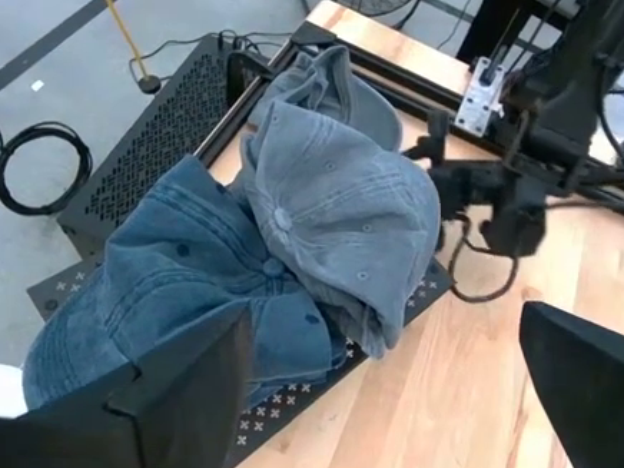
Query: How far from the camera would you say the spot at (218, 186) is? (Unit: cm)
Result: Roughly 35.2 centimetres from the viewpoint.
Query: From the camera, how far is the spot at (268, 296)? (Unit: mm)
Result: It's 315 millimetres away.
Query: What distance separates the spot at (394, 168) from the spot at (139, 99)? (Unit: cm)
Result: I'd say 164.0 centimetres.
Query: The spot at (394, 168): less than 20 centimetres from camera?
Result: Nope
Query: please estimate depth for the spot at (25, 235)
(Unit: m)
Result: Around 1.449 metres.
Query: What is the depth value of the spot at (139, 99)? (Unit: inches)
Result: Somewhere near 69.8 inches.
